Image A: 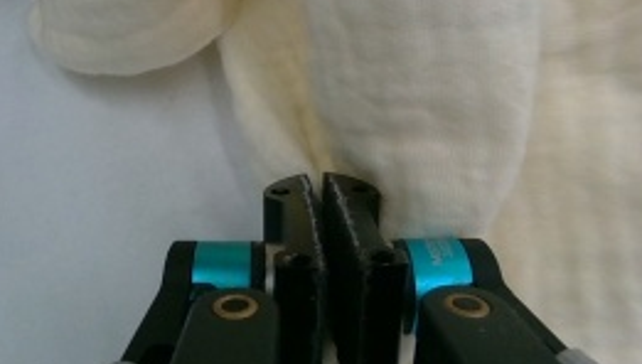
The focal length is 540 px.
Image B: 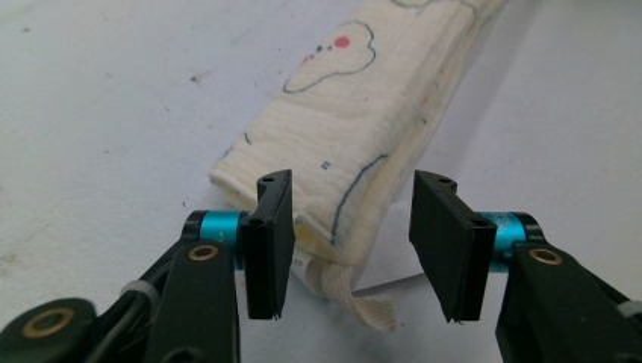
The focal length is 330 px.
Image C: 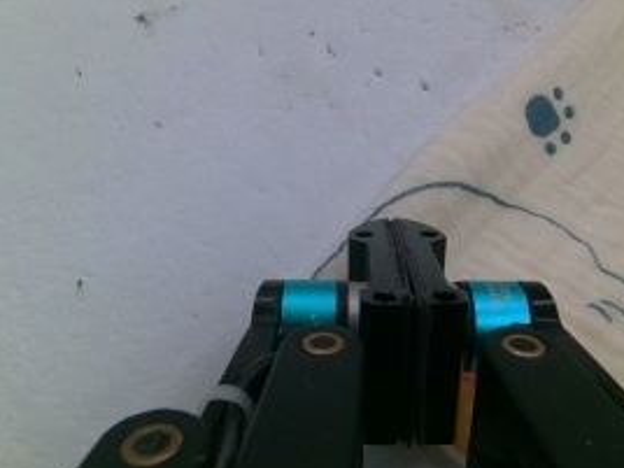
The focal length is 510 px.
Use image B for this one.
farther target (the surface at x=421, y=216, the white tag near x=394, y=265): white tag near x=394, y=265
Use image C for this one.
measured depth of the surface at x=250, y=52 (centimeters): 15.1
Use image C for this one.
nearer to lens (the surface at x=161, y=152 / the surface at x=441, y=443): surface at x=441, y=443
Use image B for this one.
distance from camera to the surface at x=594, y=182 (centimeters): 14.3
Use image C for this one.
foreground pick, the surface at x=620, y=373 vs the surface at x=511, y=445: surface at x=511, y=445
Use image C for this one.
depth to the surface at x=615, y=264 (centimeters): 11.4
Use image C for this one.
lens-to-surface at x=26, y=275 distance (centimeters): 11.4
